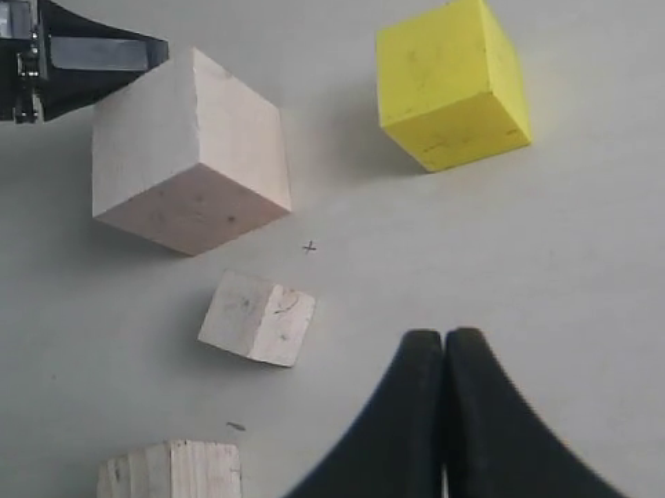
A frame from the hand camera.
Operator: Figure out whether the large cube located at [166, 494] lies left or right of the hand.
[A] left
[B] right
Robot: A
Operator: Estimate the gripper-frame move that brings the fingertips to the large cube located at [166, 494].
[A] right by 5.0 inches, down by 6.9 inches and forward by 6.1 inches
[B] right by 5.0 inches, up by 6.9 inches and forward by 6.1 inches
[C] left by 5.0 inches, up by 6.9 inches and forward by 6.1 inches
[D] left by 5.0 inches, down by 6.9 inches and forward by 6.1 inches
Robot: D
